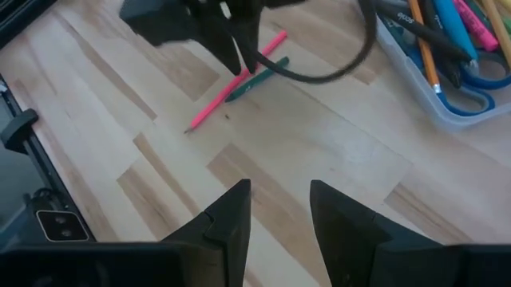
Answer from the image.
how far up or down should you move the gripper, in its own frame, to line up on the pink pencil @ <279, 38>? The up/down offset of the pink pencil @ <279, 38> from the tool axis, in the tool frame, is 0.066 meters up.
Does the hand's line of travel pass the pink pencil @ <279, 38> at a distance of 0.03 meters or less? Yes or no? No
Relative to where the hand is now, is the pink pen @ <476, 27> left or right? My answer: right.
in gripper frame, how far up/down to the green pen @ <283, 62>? The up/down offset of the green pen @ <283, 62> from the tool axis, in the gripper frame, is 0.040 meters up.
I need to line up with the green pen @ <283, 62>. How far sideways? Something like 0.020 meters to the right.
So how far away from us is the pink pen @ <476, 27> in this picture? The pink pen @ <476, 27> sits about 0.233 meters away.
